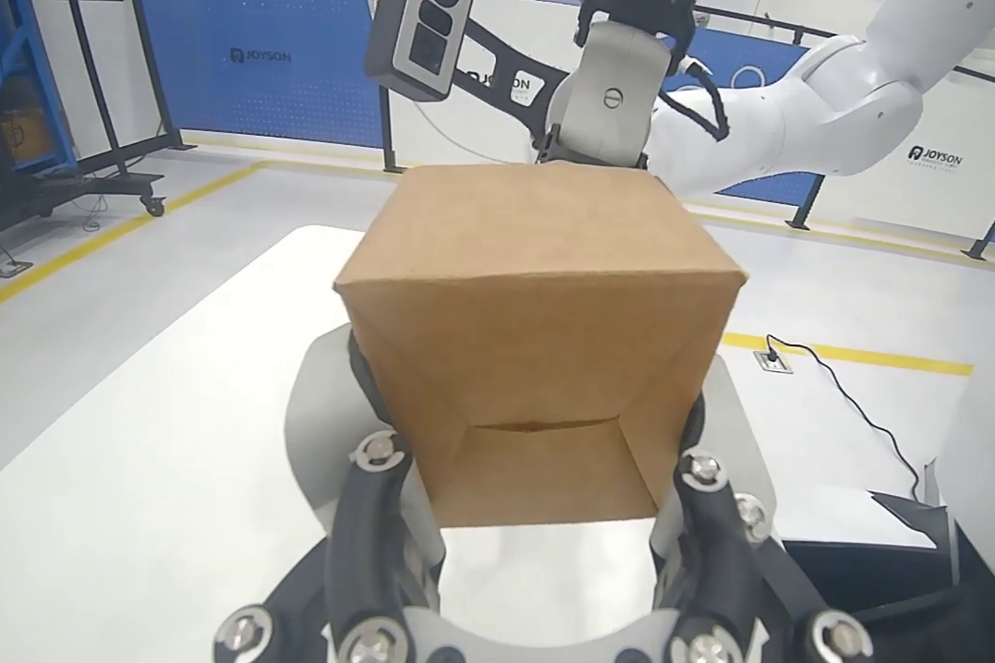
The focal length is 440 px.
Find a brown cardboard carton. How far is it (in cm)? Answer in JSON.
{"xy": [533, 307], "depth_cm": 8.9}
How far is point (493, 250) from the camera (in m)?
0.093
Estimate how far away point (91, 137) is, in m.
2.315
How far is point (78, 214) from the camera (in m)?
1.975
